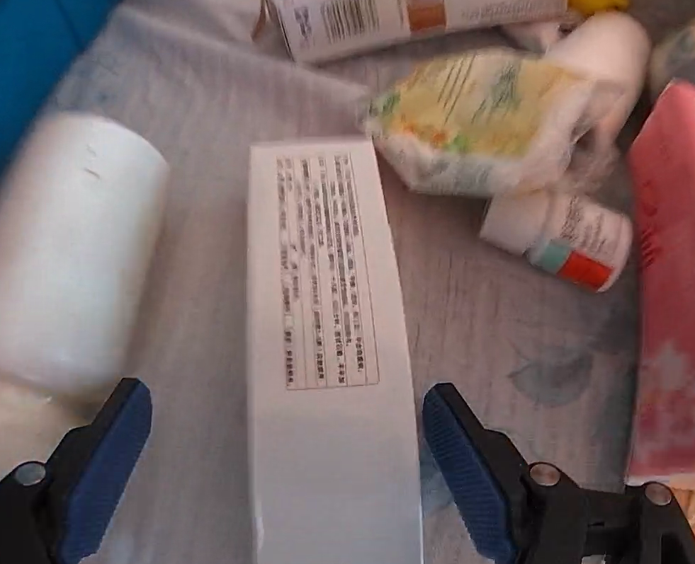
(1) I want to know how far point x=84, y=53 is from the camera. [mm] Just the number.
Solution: 170
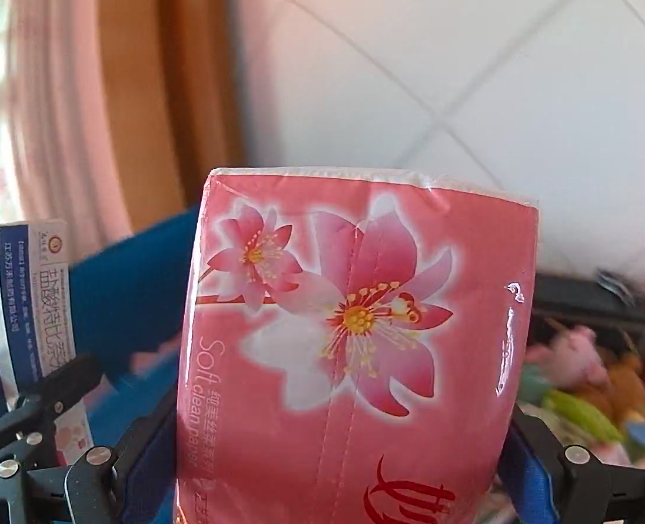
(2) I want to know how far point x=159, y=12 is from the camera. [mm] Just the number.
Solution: 598
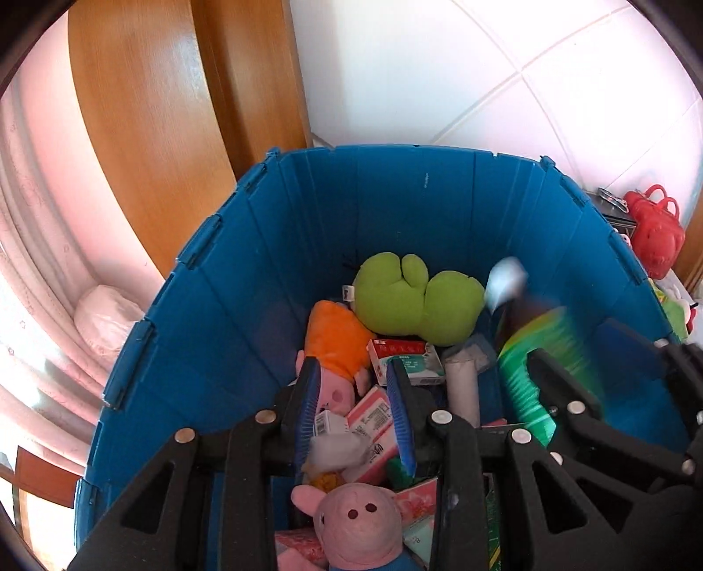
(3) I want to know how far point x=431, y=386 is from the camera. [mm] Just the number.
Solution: 371
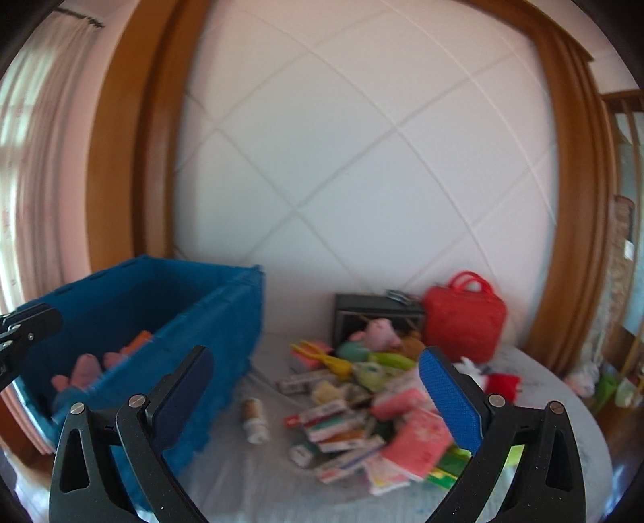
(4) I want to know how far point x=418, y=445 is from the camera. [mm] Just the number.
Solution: 320
